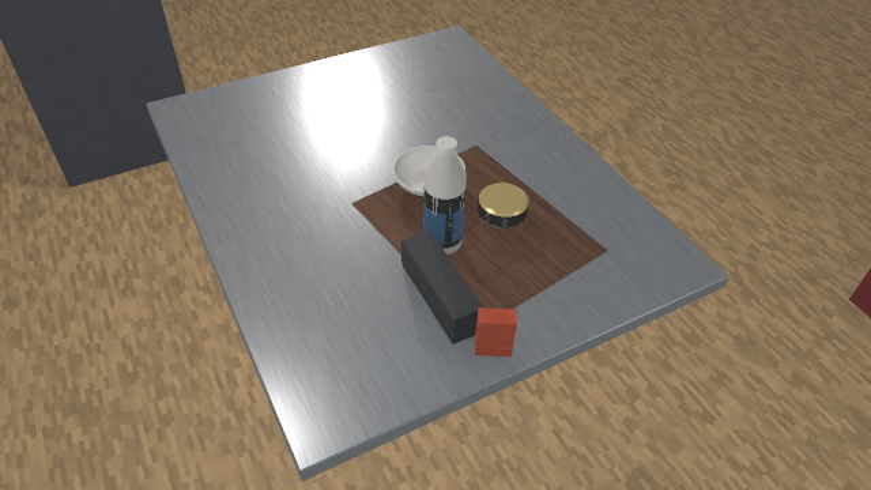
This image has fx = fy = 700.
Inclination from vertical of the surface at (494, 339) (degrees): 0
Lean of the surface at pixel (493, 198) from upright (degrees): 90
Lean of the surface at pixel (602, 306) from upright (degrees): 90
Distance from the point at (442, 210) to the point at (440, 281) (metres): 0.12
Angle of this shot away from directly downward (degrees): 44
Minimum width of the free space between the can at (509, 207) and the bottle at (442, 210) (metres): 0.05
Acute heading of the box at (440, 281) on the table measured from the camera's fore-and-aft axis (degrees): 28
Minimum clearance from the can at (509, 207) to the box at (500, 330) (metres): 0.23
